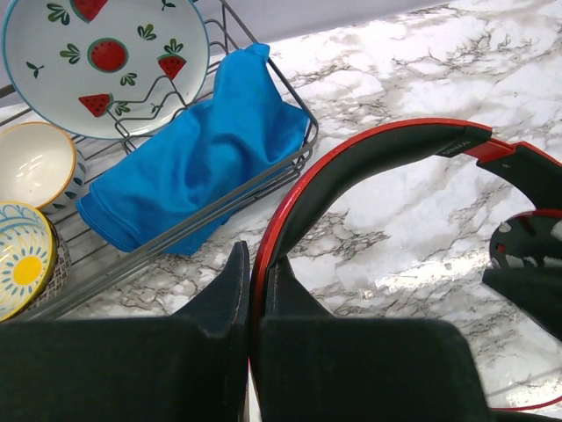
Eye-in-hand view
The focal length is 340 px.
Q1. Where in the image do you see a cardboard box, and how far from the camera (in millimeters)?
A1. I can't find the cardboard box in this picture.

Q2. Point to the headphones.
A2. (351, 156)

